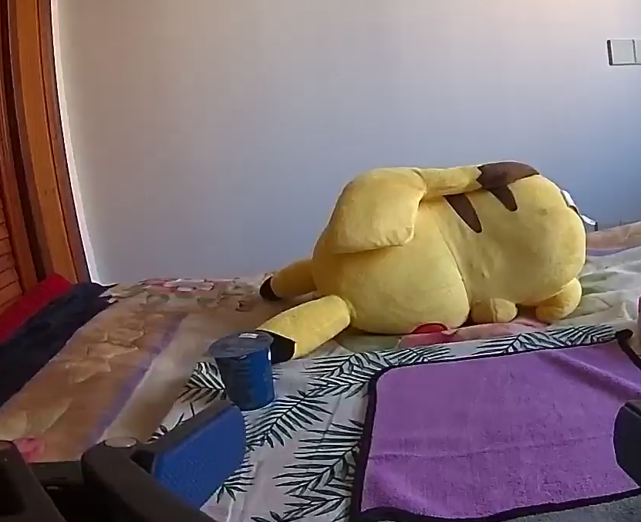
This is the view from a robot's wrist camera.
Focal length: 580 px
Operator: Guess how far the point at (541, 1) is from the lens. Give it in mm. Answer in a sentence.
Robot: The estimated depth of the point at (541, 1) from the camera is 1562 millimeters.
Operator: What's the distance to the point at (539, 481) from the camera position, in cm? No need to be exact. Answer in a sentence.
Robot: Relative to the camera, the point at (539, 481) sits at a depth of 38 centimeters.
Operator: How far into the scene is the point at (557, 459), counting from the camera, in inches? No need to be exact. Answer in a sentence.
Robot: Looking through the camera, the point at (557, 459) is about 16 inches away.
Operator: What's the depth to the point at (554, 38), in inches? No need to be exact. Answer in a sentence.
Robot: The point at (554, 38) sits 62 inches from the camera.
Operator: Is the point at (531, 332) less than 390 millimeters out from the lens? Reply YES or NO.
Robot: NO
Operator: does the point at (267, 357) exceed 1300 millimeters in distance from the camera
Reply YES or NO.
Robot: NO
